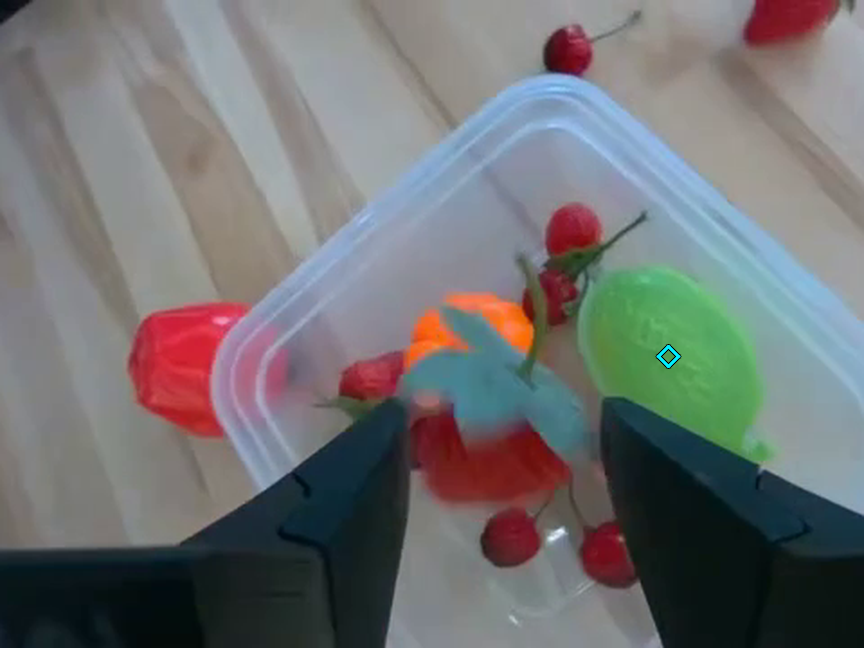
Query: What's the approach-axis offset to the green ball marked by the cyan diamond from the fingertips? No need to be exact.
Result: 8 centimeters
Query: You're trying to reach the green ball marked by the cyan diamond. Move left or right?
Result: right
